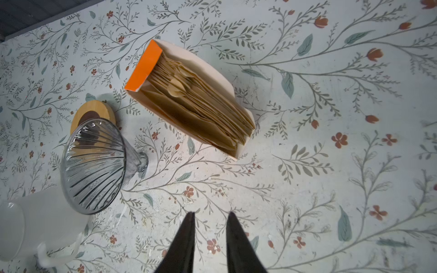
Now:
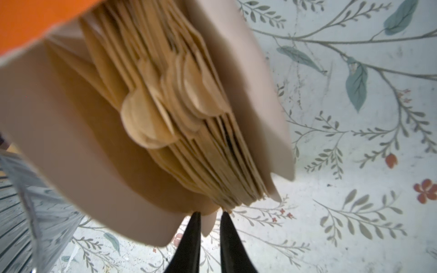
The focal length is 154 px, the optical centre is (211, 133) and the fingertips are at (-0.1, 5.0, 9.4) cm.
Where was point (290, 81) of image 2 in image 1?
[250, 86]
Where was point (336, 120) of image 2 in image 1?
[279, 104]
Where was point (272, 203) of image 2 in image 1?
[247, 160]
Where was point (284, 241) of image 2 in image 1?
[257, 184]
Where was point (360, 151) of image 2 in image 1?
[295, 120]
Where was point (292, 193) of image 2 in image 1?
[258, 151]
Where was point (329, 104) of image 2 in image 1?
[273, 96]
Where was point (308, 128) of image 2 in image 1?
[263, 111]
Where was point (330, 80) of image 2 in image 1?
[272, 83]
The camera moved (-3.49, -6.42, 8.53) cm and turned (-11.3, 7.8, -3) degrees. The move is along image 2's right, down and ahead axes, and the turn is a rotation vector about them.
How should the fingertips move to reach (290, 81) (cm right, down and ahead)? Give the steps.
In image 1: (250, 86)
Lens distortion: small
Corrected for the turn = (250, 86) rotated by (11.3, -7.8, 3) degrees = (234, 54)
Parallax in x = 234 - 290 = -56 px
Pixels from centre = 234 - 211 = 23 px
Depth = (focal length · move right - pixels from centre · move ahead) / parallax = (154 · (-3.49) - 23 · 8.53) / (-56) = (-537.46 - 196.19) / (-56) = -733.65 / (-56) = 13.1 cm
Right of the camera ≈ 6.8 cm
Down from the camera ≈ -4.2 cm
From the fingertips = (right, down, depth) - fingertips = (6.8, -4.2, 13.1) - (-0.1, 5.0, 9.4) = (6.9, -9.2, 3.7) cm
Between the fingers? no
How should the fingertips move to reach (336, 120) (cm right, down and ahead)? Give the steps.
In image 1: (279, 104)
Lens distortion: small
Corrected for the turn = (279, 104) rotated by (11.3, -7.8, 3) degrees = (260, 76)
Parallax in x = 260 - 336 = -76 px
Pixels from centre = 260 - 211 = 49 px
Depth = (focal length · move right - pixels from centre · move ahead) / parallax = (154 · (-3.49) - 49 · 8.53) / (-76) = (-537.46 - 417.97) / (-76) = -955.43 / (-76) = 12.6 cm
Right of the camera = (x - centre x) · depth / focal length = (336 - 211) · 12.6 / 154 = 10.2 cm
Down from the camera = (y - centre y) · depth / focal length = (120 - 133) · 12.6 / 154 = -1.1 cm
From the fingertips = (right, down, depth) - fingertips = (10.2, -1.1, 12.6) - (-0.1, 5.0, 9.4) = (10.3, -6.1, 3.2) cm
Between the fingers? no
